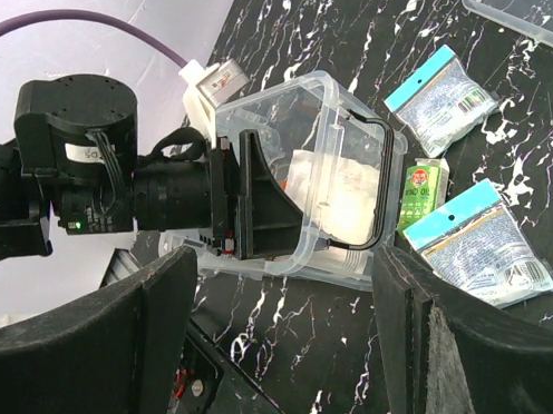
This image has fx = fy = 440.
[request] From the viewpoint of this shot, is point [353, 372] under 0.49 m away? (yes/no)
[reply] Yes
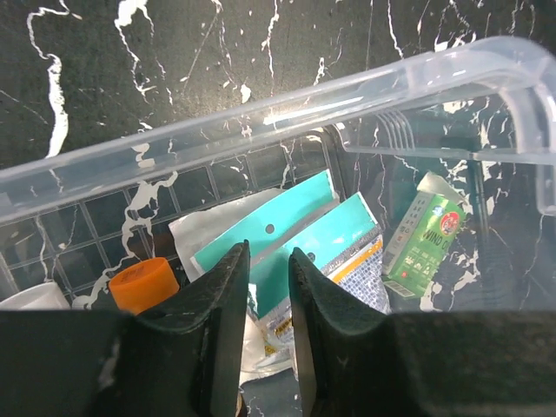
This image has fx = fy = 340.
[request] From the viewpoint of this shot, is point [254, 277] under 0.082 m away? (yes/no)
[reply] No
